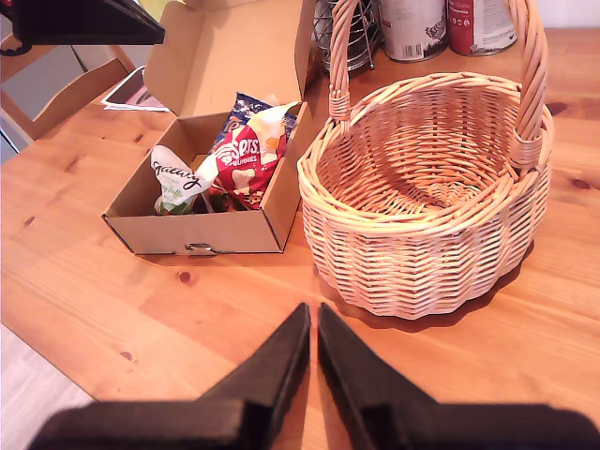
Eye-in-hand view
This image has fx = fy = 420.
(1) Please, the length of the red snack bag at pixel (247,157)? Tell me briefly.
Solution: Looks like 10.2 cm.
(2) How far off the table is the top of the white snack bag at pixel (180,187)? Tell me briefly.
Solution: Its top is 9.0 cm up.
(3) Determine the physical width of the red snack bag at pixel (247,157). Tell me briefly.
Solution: Something like 6.1 cm.
